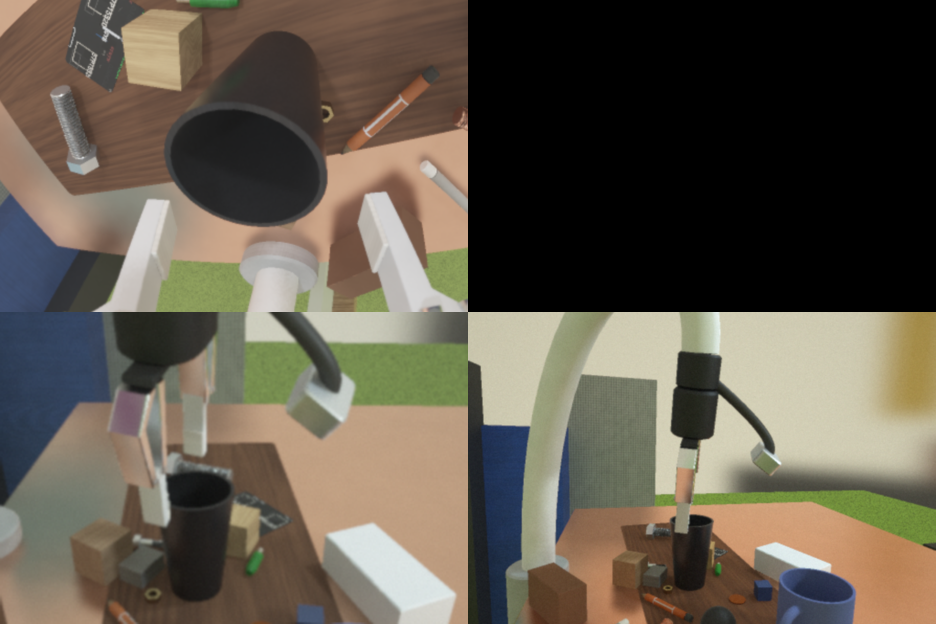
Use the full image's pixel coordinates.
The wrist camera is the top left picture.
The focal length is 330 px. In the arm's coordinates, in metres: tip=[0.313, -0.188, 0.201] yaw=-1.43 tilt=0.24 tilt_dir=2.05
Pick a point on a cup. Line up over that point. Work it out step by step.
Cup: at (252, 146)
Spot straight below the gripper: (298, 83)
Error right in the picture: about -0.020 m
Error up in the picture: about -0.015 m
Picture right, in the arm's axes = (cos(yaw), sin(yaw)) = (cos(-1.43), sin(-1.43)) = (0.140, -0.990)
Picture up, in the arm's axes = (-sin(yaw), cos(yaw)) = (0.990, 0.140)
Move = error right * picture right + error up * picture up = -0.020 * (0.140, -0.990) + (-0.015) * (0.990, 0.140) = (-0.018, 0.018) m
Goal = tip + move = (0.313, -0.188) + (-0.018, 0.018) = (0.295, -0.170) m
Length of the move = sqrt((-0.018)^2 + 0.018^2) = 0.025 m
Lined up before the move (within 0.02 m)? 0.025 >= 0.02, so no
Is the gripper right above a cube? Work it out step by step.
Cube: at (163, 48)
Spot straight below the gripper: (298, 83)
Error right in the picture: about -0.076 m
Error up in the picture: about 0.036 m
Picture right, in the arm's axes = (cos(yaw), sin(yaw)) = (cos(-1.43), sin(-1.43)) = (0.140, -0.990)
Picture up, in the arm's axes = (-sin(yaw), cos(yaw)) = (0.990, 0.140)
Move = error right * picture right + error up * picture up = -0.076 * (0.140, -0.990) + 0.036 * (0.990, 0.140) = (0.025, 0.080) m
Goal = tip + move = (0.313, -0.188) + (0.025, 0.080) = (0.338, -0.108) m
Length of the move = sqrt(0.025^2 + 0.080^2) = 0.084 m
Lined up (within 0.02 m)? 0.084 >= 0.02, so no
